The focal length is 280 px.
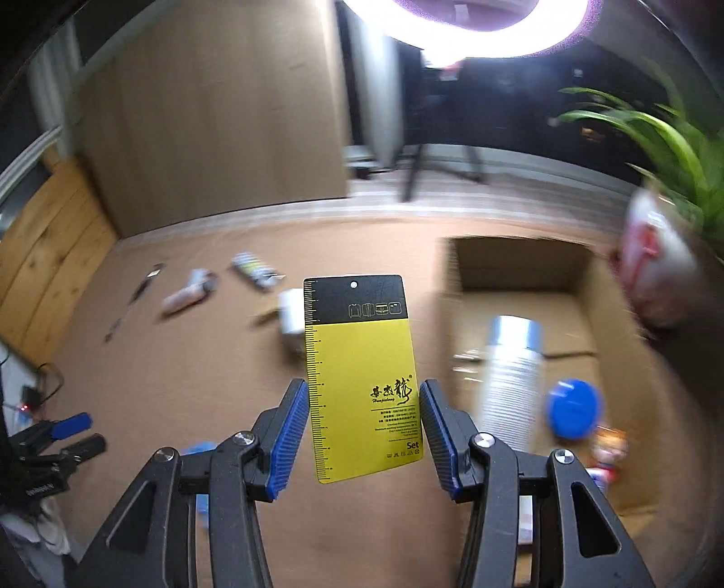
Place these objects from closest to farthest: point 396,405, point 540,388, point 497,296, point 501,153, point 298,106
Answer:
point 396,405, point 540,388, point 497,296, point 298,106, point 501,153

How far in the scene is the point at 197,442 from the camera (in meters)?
0.208

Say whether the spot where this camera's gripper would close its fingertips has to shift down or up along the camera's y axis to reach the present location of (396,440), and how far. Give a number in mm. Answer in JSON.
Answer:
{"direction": "down", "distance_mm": 20}

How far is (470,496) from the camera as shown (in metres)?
0.062

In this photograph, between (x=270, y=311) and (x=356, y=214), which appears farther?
(x=356, y=214)

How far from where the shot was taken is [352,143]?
448 mm

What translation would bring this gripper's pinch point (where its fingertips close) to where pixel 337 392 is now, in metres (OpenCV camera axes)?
(-0.012, -0.002, -0.012)

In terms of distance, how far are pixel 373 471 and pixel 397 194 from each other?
0.369 meters

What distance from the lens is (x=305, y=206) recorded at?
0.390 meters

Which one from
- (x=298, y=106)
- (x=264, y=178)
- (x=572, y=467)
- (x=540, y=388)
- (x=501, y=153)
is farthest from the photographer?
(x=501, y=153)

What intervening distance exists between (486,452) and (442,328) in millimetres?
185

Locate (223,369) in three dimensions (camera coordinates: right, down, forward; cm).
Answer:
(-13.9, 5.6, 25.0)

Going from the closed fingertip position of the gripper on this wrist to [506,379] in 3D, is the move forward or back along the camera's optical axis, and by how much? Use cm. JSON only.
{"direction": "forward", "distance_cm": 5.0}

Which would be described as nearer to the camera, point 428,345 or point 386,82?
point 428,345

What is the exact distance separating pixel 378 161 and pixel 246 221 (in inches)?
9.61

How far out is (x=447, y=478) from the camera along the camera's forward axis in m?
0.069

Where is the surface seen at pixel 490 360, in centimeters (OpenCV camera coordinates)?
(9.7, 3.6, 19.6)

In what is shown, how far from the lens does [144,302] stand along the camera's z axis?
32.2 cm

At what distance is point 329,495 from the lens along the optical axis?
17.9 centimetres

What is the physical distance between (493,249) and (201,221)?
0.462 meters

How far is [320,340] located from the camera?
4.81 inches

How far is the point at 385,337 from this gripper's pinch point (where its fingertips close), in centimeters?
2.7

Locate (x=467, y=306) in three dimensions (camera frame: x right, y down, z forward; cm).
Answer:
(9.9, -0.7, 25.2)

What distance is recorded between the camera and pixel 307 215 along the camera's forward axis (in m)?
0.376

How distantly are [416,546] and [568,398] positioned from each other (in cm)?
16.5

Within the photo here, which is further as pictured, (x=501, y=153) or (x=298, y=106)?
(x=501, y=153)

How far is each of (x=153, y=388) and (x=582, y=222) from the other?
63.3 cm
